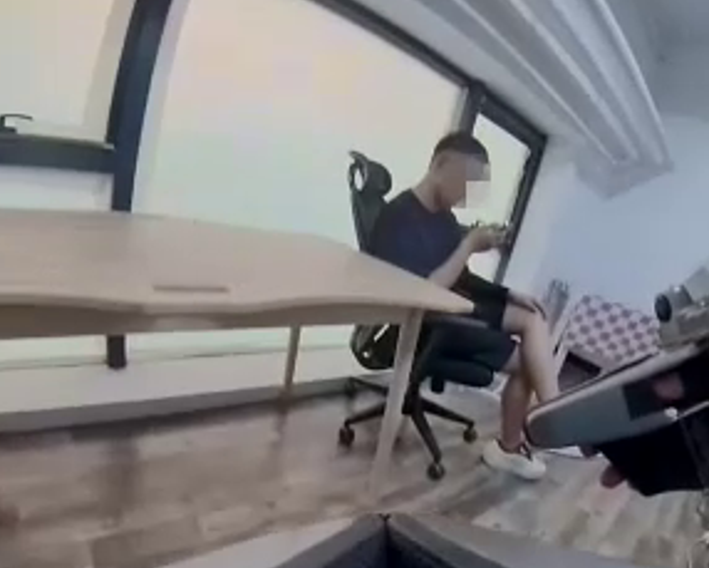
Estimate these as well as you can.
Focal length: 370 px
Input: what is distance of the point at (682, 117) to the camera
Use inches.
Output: 92.5in
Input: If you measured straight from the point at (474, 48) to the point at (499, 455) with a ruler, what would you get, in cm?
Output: 184.1cm
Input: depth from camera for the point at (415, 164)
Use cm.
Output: 204.6cm
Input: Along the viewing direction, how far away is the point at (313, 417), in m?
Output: 1.518m
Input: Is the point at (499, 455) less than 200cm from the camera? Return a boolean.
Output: true
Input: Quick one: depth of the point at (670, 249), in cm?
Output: 242.1cm
